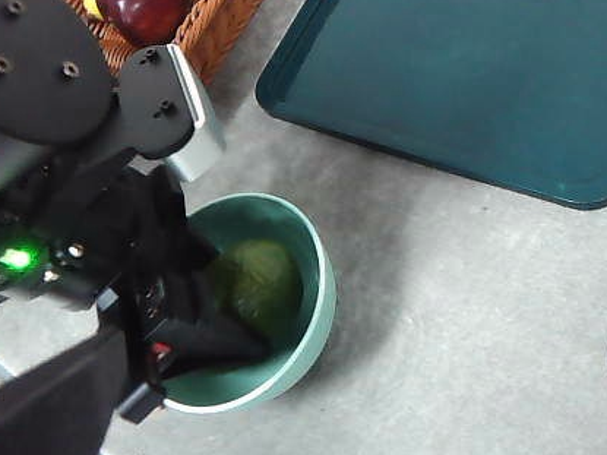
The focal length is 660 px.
**Which side would I find the teal bowl at (x=230, y=220) on relative to my fingers, left or right?**
Left

**Measured only along the gripper's pointing direction, how far away from the fingertips is the dark tray at (x=517, y=72), in m?**
0.300 m

**If the end effector travels 0.4 m straight along where it's pointed, does it stop short of the teal bowl at (x=230, y=220)? (Y/N)**
N

